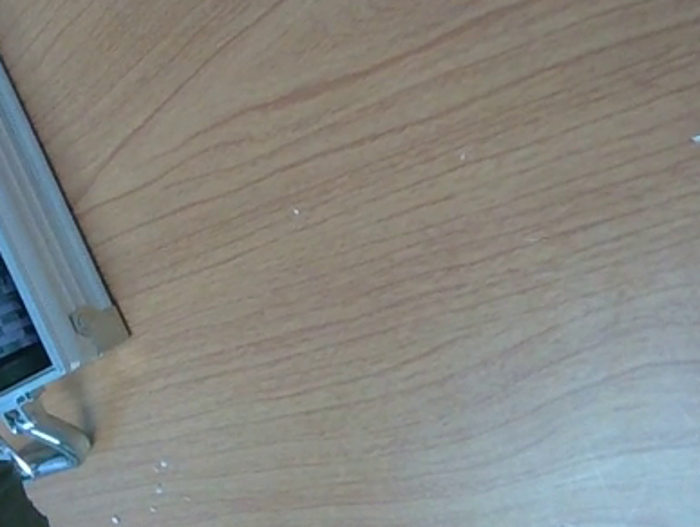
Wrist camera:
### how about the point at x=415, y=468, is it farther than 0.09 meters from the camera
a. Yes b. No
a

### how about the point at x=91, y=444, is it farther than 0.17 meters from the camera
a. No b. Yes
b

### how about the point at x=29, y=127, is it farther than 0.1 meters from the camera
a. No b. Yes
b

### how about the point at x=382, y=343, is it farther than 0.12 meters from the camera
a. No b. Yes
b

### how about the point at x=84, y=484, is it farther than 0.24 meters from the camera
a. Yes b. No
a

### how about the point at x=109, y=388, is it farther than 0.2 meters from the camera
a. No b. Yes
b

